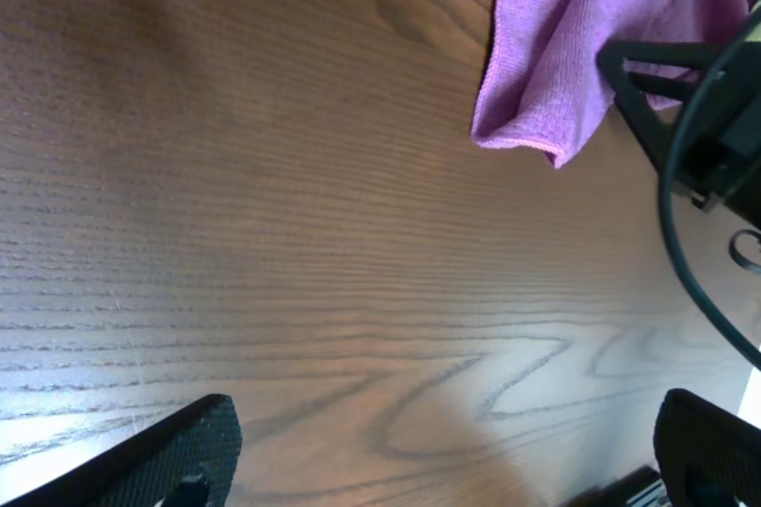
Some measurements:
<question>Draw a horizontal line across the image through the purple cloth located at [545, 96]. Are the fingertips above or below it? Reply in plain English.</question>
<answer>In the image, the fingertips are below the purple cloth located at [545, 96].</answer>
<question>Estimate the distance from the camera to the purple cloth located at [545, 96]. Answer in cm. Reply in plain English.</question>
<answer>The distance from the camera to the purple cloth comes out to 26.4 centimetres.</answer>
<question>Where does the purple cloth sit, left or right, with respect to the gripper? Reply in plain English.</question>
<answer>With respect to the fingers, the purple cloth is located on the right.</answer>
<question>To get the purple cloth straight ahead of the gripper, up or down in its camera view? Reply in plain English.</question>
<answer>In image space, the end effector points at the purple cloth after moving up.</answer>
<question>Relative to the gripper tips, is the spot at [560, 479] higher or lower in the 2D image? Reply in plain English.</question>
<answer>The spot at [560, 479] is lower in the 2D image.</answer>
